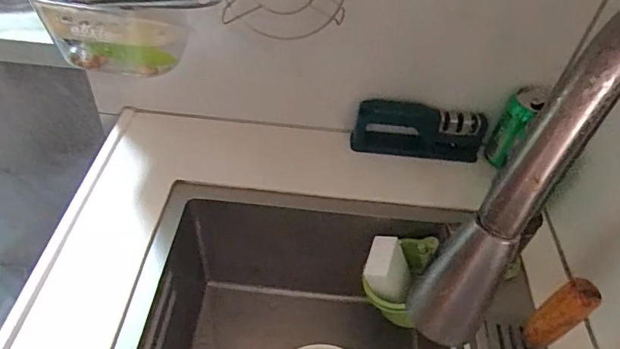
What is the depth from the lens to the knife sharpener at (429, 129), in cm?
68.0
